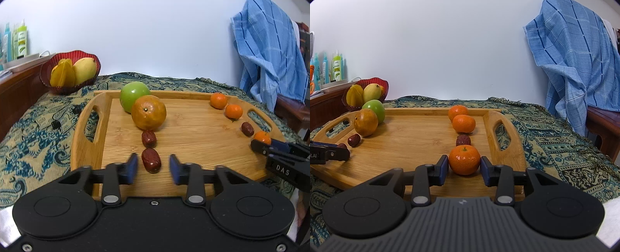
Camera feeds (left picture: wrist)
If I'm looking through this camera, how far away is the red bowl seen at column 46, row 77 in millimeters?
358mm.

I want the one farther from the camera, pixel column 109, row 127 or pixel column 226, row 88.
Pixel column 226, row 88.

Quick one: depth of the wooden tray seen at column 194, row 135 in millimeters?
230mm.

